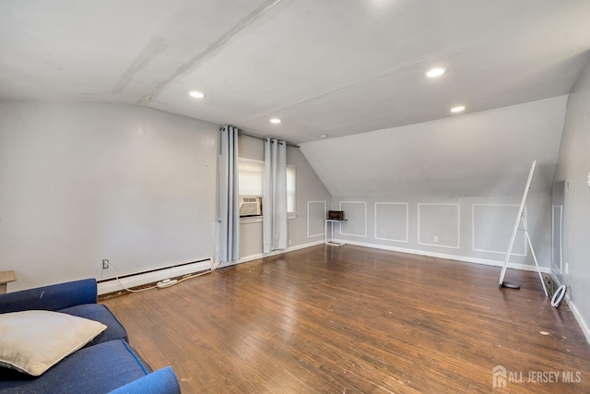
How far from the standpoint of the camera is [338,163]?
5.57 metres

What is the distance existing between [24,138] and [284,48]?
114 inches

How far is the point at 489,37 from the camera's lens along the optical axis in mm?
1786

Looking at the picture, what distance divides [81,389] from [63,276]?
102 inches

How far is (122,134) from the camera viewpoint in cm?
325

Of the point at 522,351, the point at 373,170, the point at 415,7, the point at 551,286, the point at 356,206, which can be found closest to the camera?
the point at 415,7

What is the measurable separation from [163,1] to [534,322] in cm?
402

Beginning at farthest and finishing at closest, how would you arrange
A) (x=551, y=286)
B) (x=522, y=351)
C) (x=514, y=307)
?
(x=551, y=286)
(x=514, y=307)
(x=522, y=351)

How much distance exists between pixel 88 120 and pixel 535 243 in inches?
263

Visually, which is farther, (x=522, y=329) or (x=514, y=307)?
(x=514, y=307)

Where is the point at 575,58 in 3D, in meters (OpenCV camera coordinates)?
(2.33, -1.15, 2.08)

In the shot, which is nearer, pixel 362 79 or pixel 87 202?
pixel 362 79

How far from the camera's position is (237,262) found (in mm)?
4574

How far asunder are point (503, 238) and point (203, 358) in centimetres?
497

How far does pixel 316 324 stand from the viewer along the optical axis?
245 centimetres

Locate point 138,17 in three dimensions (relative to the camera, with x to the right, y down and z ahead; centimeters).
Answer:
(-95, -109, 153)

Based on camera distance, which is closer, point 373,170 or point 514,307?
point 514,307

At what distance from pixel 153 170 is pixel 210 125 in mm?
1186

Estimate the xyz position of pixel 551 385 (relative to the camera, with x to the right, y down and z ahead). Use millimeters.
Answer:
(1695, 1241, 1655)

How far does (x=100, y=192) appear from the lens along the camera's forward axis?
310 cm

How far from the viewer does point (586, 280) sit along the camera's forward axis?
2164mm

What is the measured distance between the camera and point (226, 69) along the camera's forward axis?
2.28 metres

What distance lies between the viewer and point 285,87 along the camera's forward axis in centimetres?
268
